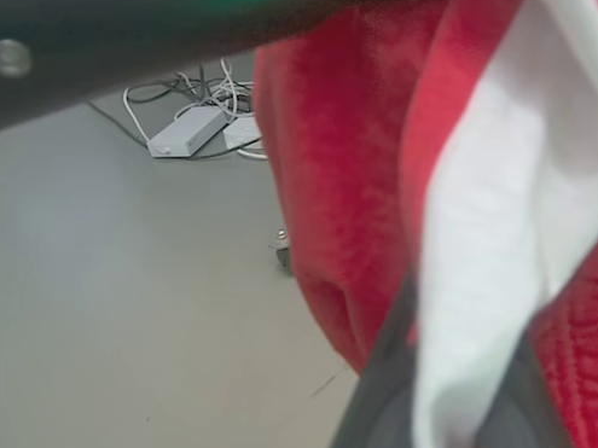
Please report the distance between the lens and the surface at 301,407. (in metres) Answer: Somewhere near 0.703 m.
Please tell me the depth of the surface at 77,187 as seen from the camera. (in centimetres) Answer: Looks like 127.7 cm.
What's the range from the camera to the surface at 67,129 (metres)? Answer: I'd estimate 1.529 m.
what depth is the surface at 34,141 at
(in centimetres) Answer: Approximately 149.6 cm.
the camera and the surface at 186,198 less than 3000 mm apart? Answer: yes
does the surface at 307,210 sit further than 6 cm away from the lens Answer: yes
